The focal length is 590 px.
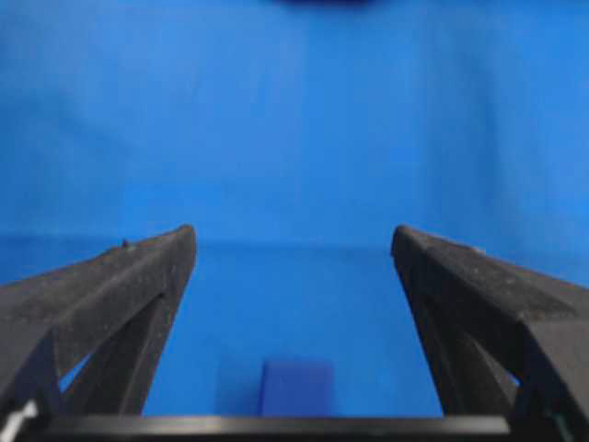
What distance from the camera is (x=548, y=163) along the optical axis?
0.447 meters

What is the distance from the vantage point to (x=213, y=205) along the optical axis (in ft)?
1.388

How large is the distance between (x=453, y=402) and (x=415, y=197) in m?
0.316

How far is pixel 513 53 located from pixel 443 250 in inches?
17.20

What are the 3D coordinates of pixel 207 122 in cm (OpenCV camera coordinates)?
(-6.1, -7.6, 46.6)

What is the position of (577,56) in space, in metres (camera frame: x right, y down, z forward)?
(0.256, -0.140, 0.509)

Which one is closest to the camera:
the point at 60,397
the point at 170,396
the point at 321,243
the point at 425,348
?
the point at 60,397

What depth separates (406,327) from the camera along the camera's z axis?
375 mm

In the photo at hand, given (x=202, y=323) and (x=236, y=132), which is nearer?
(x=202, y=323)

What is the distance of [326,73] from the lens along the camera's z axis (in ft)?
1.623

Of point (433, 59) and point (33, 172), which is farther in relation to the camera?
point (433, 59)

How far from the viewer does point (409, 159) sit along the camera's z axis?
44.7 centimetres

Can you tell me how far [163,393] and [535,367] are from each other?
0.972 feet

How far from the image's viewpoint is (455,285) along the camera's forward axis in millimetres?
117

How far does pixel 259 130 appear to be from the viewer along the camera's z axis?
46.1cm

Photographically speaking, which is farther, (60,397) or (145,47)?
(145,47)

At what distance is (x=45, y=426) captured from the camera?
0.287 feet

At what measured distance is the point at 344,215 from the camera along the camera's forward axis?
420mm

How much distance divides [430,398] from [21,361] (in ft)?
0.997

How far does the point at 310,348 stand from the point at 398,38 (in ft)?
0.973

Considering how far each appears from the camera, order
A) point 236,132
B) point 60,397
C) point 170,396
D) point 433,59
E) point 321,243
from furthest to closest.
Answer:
point 433,59 → point 236,132 → point 321,243 → point 170,396 → point 60,397

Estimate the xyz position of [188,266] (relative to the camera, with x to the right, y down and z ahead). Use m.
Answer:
(-0.027, 0.014, 0.162)

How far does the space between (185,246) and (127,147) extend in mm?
314
